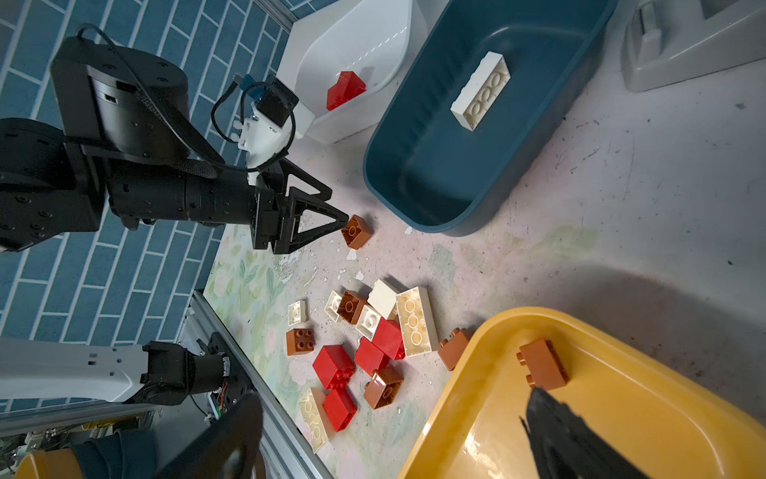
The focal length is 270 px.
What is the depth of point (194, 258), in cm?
72.1
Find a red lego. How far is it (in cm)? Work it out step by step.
Position in the image: (333, 365)
Opposite edges: (324, 346), (344, 386)
Span in pixels = √((344 − 324)² + (386 − 346)²) = 45 px
Actual span ≈ 5.4 cm
Depth = focal length × actual span / span in pixels = 270 × 5.4 / 45 = 32.4 cm
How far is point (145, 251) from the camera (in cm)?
64.2
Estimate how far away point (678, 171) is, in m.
0.202
